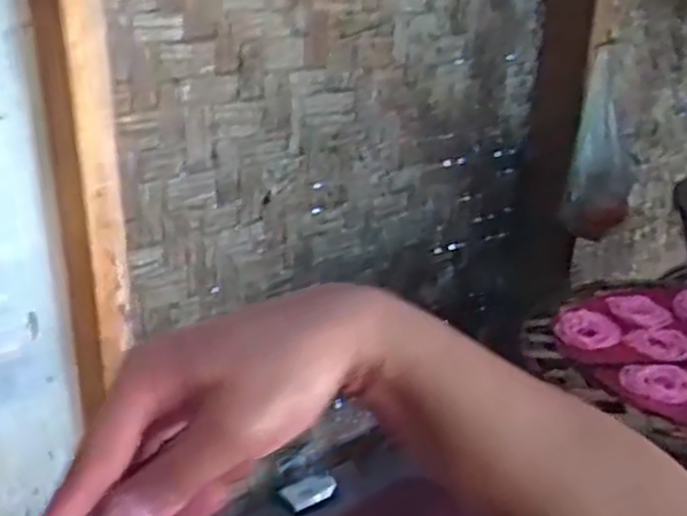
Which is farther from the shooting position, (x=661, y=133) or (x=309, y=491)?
(x=661, y=133)

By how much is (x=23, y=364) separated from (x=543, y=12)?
1064mm

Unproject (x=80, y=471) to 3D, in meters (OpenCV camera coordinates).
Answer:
(-0.094, 0.077, 0.294)

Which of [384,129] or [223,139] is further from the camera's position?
[384,129]

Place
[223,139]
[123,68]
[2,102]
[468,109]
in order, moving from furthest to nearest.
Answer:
1. [468,109]
2. [223,139]
3. [123,68]
4. [2,102]

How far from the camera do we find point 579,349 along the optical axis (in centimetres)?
96.0

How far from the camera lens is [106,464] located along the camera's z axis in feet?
0.971

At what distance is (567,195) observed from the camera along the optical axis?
1.393m

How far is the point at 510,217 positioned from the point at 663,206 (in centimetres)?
62.2

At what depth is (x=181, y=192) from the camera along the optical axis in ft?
3.234

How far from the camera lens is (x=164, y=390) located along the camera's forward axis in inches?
11.90

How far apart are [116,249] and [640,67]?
1286 mm

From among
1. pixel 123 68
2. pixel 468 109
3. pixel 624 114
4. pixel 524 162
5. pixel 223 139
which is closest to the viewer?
pixel 123 68

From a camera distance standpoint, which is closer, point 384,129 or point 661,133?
point 384,129

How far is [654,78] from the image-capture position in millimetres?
1751

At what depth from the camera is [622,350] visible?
93.7 cm

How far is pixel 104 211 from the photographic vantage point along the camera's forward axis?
811 mm

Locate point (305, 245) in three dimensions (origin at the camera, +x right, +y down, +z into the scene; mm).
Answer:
(-52, -17, 1137)

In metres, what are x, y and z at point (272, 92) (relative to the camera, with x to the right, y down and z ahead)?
(-0.089, -0.209, 1.036)

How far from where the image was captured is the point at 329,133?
110.7cm

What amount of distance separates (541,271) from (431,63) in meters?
0.427

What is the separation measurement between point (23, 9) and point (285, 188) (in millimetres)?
420

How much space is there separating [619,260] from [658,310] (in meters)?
0.742
